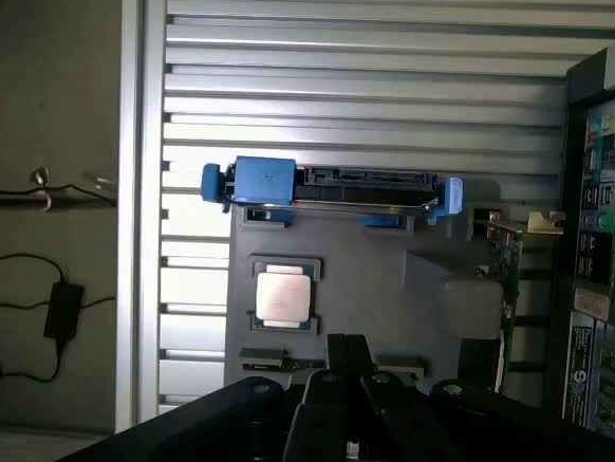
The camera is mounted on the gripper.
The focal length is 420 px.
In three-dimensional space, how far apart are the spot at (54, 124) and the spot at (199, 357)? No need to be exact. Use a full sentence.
In the real scene, the spot at (54, 124) and the spot at (199, 357) are separated by 1.15 m, point to point.

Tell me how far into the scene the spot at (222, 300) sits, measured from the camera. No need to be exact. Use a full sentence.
The image puts the spot at (222, 300) at a depth of 0.35 m.

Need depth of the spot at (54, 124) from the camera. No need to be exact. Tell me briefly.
The scene depth at the spot at (54, 124) is 1.21 m.

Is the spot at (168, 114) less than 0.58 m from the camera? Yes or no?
yes

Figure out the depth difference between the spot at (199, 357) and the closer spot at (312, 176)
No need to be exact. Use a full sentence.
The depth gap between the spot at (312, 176) and the farther spot at (199, 357) is 0.17 m.

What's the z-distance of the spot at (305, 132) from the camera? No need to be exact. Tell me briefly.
The depth of the spot at (305, 132) is 0.34 m.

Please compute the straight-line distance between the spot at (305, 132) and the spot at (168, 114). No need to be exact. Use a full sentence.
From the spot at (305, 132) to the spot at (168, 114) it is 0.12 m.

